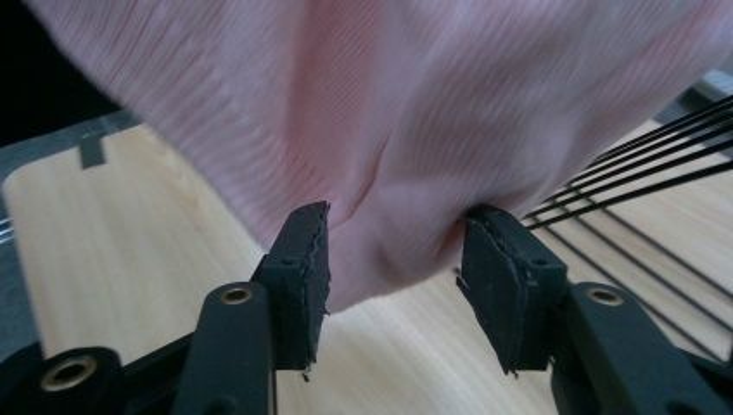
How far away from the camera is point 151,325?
0.256 metres

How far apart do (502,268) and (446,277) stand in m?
0.219

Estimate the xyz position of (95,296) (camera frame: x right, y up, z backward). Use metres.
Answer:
(-0.194, -0.064, -0.268)

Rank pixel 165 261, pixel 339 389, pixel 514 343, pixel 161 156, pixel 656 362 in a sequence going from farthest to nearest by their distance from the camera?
pixel 161 156 → pixel 165 261 → pixel 339 389 → pixel 514 343 → pixel 656 362

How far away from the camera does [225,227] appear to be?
312 mm

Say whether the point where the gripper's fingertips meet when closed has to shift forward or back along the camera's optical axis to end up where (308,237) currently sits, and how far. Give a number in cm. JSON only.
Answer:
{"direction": "back", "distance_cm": 2.8}

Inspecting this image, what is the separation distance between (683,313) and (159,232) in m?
0.411

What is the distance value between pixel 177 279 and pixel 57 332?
0.078m

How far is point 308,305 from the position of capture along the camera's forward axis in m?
0.077

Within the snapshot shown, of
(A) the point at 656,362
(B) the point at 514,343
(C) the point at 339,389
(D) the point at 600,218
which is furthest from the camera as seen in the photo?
(D) the point at 600,218

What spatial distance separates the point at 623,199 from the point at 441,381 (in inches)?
9.30

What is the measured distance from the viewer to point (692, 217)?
34.1 centimetres

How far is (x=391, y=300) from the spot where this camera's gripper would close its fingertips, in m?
0.175

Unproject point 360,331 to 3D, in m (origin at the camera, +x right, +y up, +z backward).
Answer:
(-0.003, -0.085, -0.260)

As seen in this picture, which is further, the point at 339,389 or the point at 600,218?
the point at 600,218

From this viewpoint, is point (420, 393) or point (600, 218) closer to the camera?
point (420, 393)

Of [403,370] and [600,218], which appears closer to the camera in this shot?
[403,370]

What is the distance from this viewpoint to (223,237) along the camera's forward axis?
30.5 cm

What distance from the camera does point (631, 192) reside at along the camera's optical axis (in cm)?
33.4

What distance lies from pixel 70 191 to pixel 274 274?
0.356 metres

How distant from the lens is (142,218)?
31.5 cm

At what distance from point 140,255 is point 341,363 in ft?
0.587

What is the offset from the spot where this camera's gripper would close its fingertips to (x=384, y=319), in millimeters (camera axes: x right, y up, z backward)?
(5, -71, -155)

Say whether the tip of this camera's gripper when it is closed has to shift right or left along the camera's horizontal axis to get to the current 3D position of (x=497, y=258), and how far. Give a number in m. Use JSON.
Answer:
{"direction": "right", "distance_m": 0.020}

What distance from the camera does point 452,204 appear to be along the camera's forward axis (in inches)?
3.64

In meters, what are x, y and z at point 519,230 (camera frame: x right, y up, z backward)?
(0.035, -0.005, -0.084)

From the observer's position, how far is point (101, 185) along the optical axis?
0.336 metres
